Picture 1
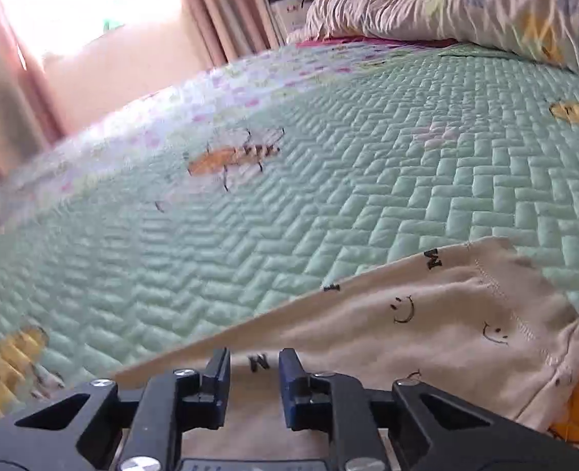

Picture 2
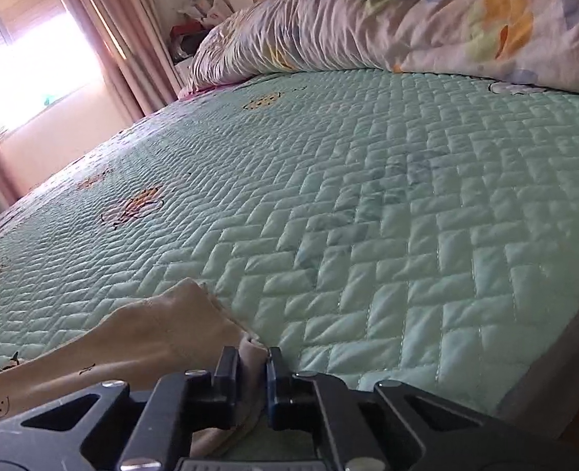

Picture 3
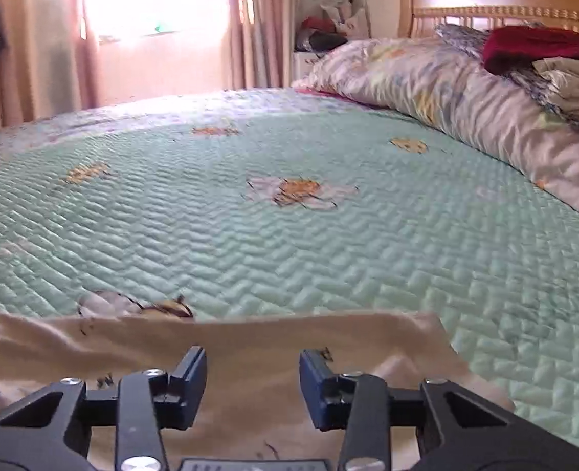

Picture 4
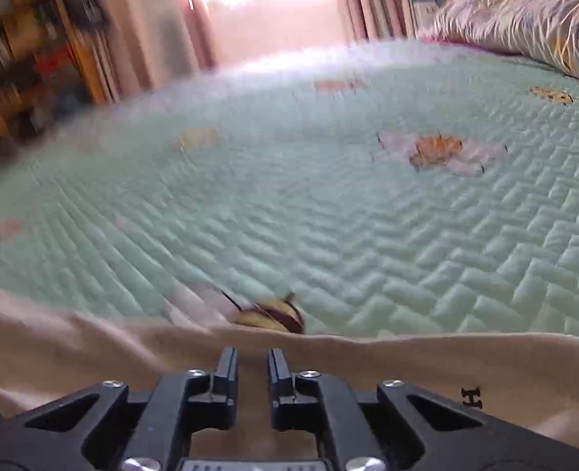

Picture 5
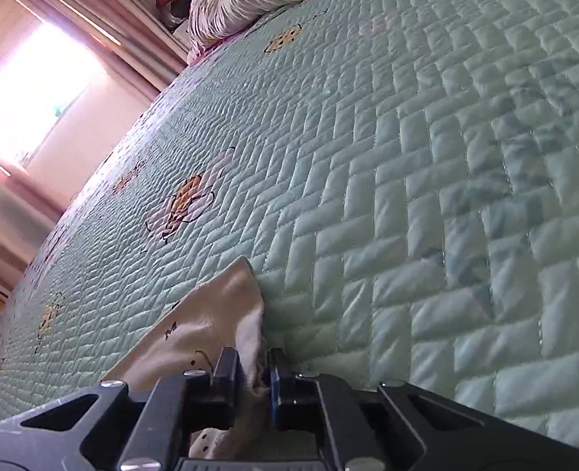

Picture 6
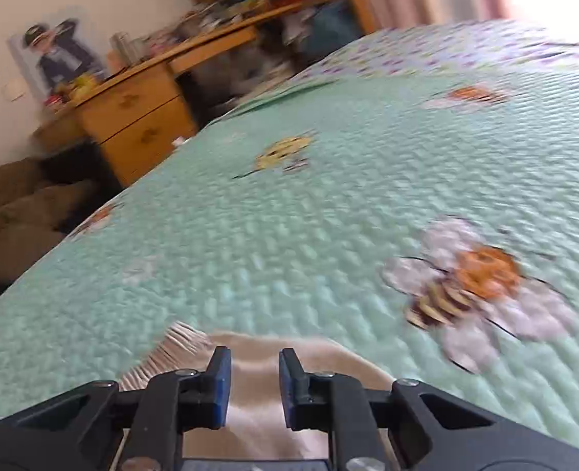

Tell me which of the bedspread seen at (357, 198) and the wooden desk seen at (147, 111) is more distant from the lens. wooden desk
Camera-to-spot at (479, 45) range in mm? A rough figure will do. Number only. 794
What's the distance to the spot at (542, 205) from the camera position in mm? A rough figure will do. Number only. 268
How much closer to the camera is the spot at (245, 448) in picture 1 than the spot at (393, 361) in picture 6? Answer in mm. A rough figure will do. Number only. 89
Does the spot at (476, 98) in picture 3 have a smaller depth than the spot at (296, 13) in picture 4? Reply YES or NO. YES
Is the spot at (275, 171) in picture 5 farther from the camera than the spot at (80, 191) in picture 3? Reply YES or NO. NO
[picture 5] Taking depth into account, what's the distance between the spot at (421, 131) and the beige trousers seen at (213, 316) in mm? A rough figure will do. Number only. 134
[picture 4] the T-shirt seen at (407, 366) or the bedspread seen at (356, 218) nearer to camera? T-shirt
